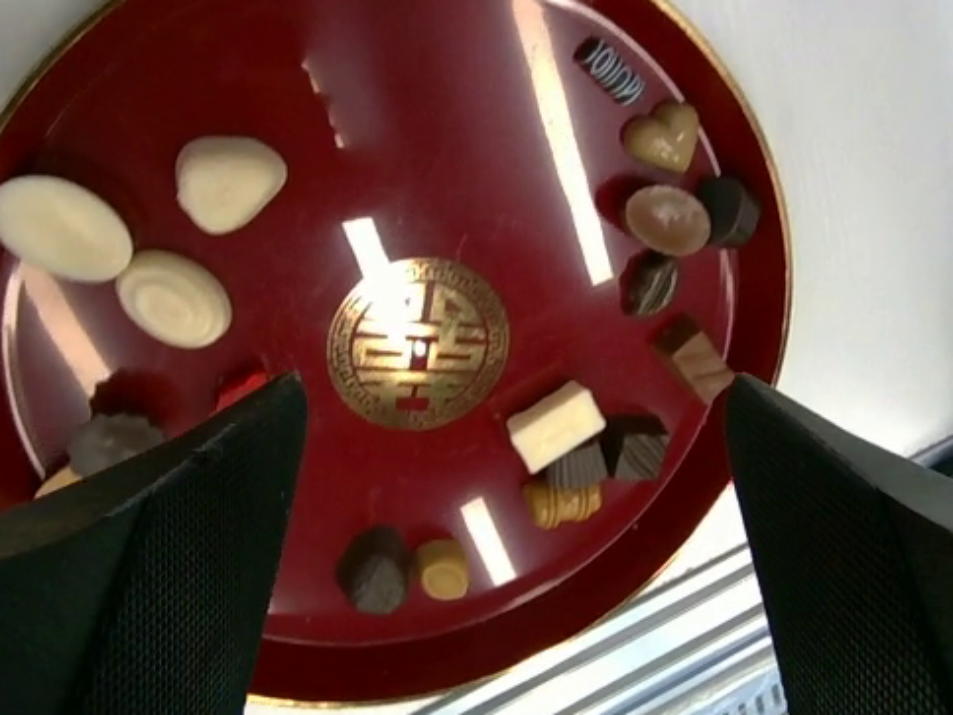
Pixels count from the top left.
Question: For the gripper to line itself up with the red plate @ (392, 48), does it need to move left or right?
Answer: left

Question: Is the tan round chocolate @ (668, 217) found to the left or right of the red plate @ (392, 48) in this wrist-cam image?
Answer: right

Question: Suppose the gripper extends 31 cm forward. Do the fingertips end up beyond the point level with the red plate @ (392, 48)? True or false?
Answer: true

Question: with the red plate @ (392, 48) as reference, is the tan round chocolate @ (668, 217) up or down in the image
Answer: down

